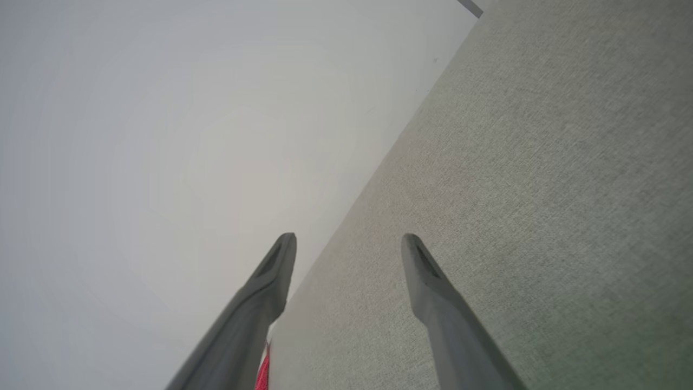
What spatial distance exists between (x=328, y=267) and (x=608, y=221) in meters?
0.34

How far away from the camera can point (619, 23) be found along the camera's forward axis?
148 millimetres

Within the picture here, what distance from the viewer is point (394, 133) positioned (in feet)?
1.96

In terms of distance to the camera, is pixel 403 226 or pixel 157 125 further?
pixel 157 125

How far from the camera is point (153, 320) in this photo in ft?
2.73

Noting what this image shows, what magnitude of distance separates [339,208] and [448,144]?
1.478ft

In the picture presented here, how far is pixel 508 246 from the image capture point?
159 mm

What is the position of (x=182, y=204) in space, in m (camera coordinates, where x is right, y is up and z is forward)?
(-0.391, -0.026, 0.641)

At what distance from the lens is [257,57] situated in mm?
504

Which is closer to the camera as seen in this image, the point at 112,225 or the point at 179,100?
the point at 179,100

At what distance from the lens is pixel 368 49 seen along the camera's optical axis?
51.2 centimetres

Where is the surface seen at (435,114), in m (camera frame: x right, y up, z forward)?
(0.104, 0.092, 0.306)

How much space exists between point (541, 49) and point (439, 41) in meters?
0.36

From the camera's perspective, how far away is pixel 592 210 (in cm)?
12.6

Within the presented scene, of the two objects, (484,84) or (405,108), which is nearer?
(484,84)

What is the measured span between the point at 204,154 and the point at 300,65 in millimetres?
284

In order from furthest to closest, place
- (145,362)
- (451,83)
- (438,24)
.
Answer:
(145,362)
(438,24)
(451,83)

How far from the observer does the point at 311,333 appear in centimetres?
36.2

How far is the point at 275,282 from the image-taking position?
84 mm

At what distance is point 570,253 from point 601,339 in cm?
3.9

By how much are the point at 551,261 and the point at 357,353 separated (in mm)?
188

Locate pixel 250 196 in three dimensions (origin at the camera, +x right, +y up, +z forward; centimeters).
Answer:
(-22.8, -0.6, 65.1)

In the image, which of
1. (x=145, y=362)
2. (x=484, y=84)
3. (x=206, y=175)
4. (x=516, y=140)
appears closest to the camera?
(x=516, y=140)
